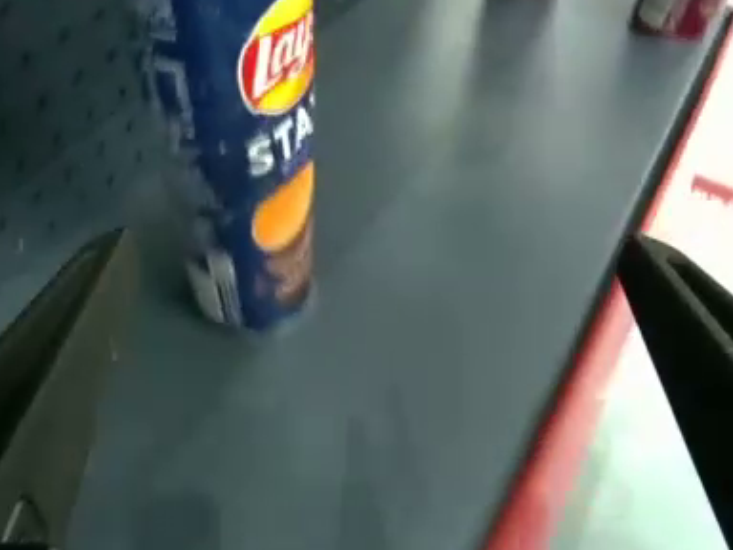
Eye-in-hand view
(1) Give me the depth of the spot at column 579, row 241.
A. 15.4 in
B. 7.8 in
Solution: A.
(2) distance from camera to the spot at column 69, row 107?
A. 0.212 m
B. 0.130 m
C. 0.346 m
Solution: C.
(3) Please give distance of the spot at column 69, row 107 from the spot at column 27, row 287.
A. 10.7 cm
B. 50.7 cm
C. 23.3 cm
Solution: A.
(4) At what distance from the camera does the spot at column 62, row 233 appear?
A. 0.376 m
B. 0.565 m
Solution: A.
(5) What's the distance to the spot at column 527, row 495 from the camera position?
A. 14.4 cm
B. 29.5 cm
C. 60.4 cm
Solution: B.
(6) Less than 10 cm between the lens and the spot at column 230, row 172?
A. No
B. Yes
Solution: A.
